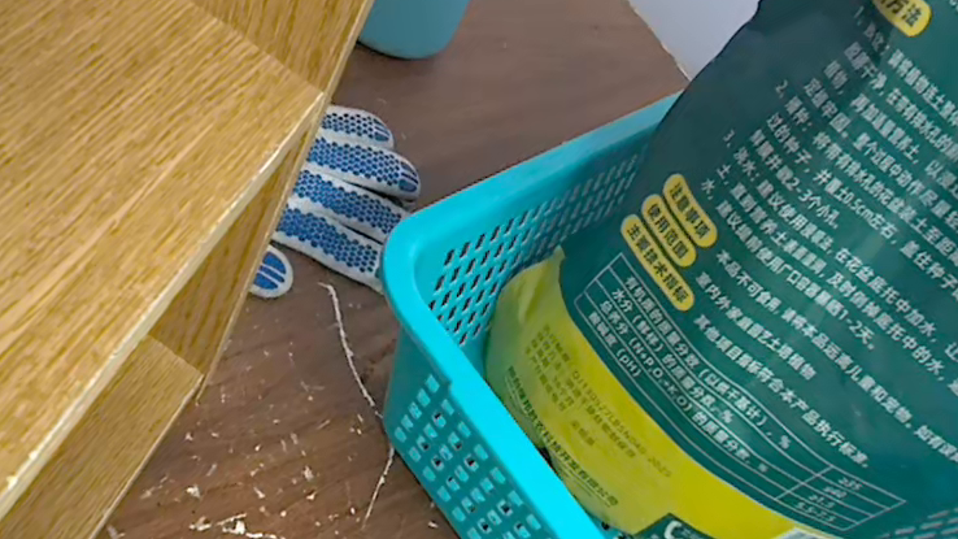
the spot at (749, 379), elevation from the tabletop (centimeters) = 12.8
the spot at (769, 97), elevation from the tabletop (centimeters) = 19.7
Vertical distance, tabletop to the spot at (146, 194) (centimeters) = 17.2
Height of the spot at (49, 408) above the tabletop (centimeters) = 17.1
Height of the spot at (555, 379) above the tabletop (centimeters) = 6.1
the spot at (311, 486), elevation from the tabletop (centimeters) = 0.0
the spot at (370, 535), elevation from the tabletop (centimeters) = 0.0
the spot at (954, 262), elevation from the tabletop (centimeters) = 19.7
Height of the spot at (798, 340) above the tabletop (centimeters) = 14.9
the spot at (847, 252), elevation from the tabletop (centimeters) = 17.9
